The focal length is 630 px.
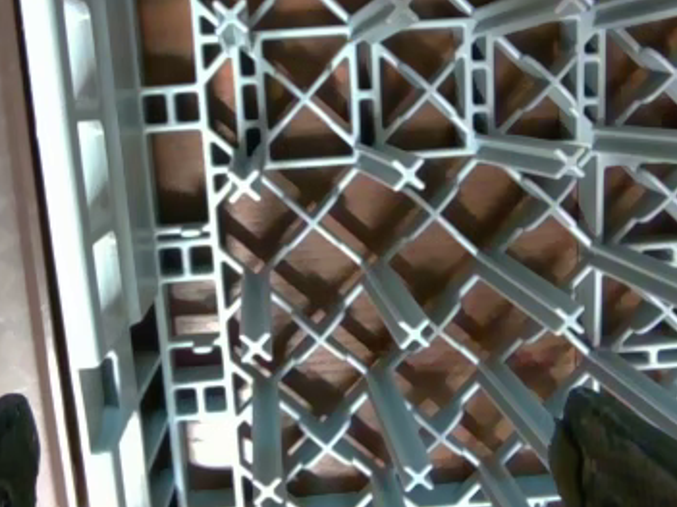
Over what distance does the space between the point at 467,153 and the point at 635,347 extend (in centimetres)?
12.6

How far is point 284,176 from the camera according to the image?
277mm

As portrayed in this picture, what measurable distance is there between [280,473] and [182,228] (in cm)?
11.0

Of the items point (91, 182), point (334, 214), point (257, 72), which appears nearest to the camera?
point (91, 182)

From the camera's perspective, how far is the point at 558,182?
290 millimetres

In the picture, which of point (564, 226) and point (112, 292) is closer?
point (112, 292)

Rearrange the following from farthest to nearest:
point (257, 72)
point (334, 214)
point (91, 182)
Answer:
1. point (334, 214)
2. point (257, 72)
3. point (91, 182)

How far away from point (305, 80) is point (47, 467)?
0.225 m

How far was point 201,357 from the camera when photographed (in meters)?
0.294

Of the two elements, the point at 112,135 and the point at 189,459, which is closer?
the point at 112,135

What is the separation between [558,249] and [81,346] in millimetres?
221

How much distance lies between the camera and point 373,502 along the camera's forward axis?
0.990ft

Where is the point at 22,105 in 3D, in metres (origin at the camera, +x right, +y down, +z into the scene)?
(-0.140, -0.066, 0.262)

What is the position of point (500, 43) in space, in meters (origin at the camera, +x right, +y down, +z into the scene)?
(0.069, -0.091, 0.270)

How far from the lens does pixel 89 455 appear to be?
0.663 ft

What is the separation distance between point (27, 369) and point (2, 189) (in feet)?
0.285

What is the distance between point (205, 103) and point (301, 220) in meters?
0.069

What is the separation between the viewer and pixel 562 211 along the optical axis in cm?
29.1

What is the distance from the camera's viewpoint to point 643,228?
304 mm

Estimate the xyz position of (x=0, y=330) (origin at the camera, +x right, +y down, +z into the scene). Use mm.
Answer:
(-160, 37, 285)

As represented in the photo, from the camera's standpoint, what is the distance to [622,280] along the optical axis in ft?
0.938

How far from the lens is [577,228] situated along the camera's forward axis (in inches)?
11.63

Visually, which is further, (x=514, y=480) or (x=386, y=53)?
(x=514, y=480)
